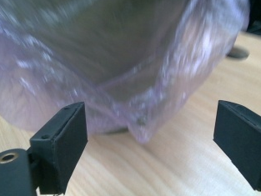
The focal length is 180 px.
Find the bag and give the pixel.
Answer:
[100,76]

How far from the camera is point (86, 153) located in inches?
7.95

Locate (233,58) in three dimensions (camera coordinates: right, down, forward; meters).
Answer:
(0.180, -0.069, 0.312)

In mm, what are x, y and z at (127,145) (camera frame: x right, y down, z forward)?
(-3, 54, 205)

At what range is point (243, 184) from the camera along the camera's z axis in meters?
0.166

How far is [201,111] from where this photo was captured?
0.233 m

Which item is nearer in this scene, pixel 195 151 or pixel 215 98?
pixel 195 151

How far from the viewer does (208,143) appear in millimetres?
198

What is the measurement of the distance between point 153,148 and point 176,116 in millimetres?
55

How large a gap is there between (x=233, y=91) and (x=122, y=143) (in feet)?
0.567

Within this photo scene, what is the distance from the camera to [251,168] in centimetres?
7.0

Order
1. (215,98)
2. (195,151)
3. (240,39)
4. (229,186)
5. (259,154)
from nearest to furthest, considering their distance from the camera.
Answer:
(259,154) < (229,186) < (195,151) < (215,98) < (240,39)

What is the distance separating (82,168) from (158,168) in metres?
0.079

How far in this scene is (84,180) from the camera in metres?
0.181

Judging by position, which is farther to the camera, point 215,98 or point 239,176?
point 215,98

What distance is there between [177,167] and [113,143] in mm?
74

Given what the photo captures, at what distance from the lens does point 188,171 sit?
179 mm

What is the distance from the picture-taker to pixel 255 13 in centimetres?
151.8
